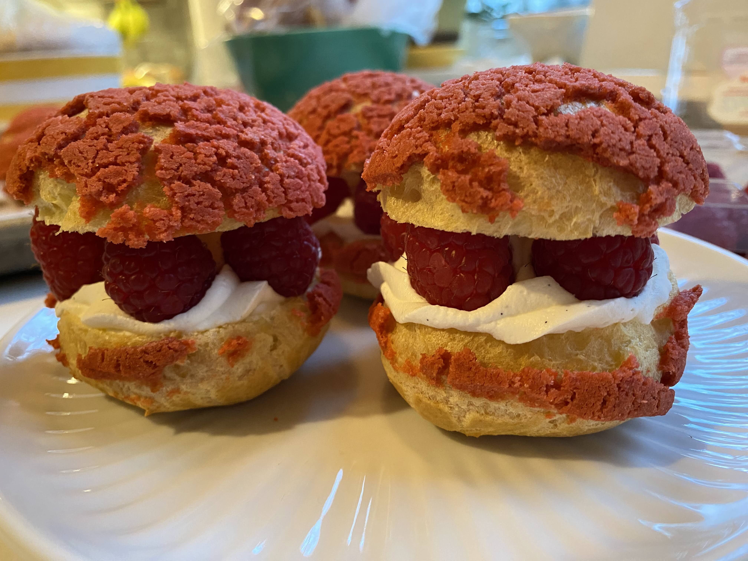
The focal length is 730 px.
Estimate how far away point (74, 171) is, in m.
0.146
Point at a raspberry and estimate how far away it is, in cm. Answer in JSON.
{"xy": [595, 265], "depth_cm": 13.9}
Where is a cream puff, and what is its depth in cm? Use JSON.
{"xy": [533, 252], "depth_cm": 14.6}
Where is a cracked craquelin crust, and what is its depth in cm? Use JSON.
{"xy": [539, 155], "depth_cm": 13.2}
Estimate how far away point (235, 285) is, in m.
0.164
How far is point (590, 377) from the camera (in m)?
0.139
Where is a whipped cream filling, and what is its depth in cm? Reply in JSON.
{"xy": [523, 305], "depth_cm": 14.0}
